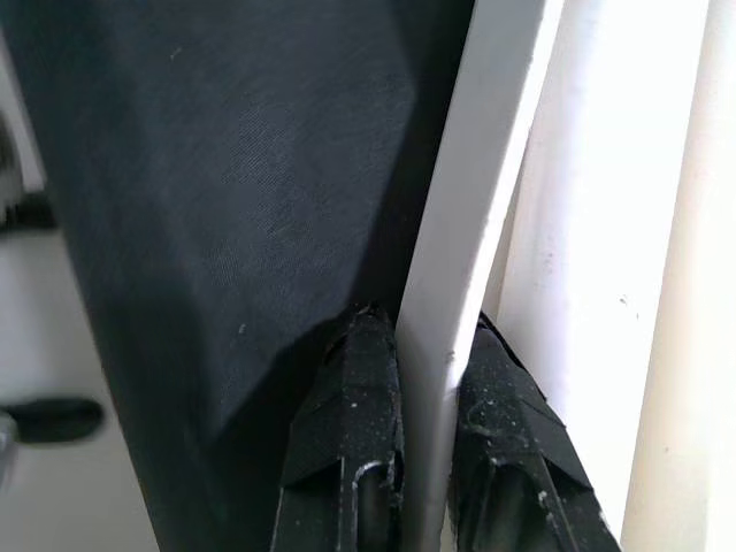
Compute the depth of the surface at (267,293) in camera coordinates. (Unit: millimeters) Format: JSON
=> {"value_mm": 98}
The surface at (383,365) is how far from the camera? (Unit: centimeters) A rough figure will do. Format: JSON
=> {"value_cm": 7}
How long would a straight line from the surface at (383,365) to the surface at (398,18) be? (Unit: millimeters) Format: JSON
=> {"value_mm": 82}
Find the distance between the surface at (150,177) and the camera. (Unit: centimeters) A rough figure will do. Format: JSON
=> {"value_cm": 9}
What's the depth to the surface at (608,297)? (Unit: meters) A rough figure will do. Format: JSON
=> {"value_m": 0.09}
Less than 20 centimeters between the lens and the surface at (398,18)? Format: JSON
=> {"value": true}
